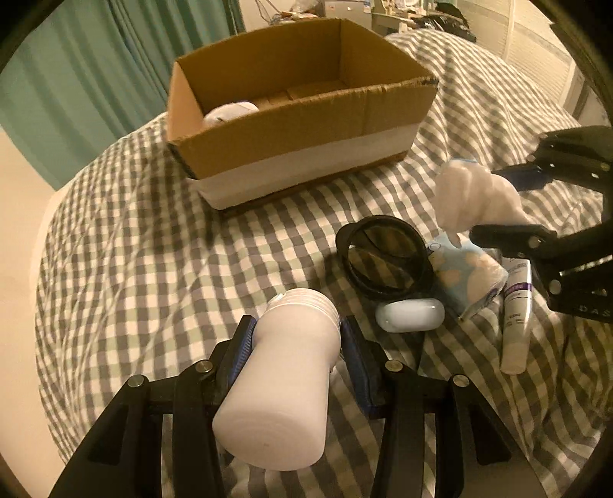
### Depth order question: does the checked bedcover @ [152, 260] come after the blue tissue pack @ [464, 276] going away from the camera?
yes

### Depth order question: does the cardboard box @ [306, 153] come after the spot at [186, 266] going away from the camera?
no

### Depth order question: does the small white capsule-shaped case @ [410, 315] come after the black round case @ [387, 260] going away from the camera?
no

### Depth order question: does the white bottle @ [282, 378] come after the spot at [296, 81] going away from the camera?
no

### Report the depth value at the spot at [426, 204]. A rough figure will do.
Roughly 0.21 m.

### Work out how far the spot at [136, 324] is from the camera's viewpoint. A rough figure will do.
About 0.16 m.

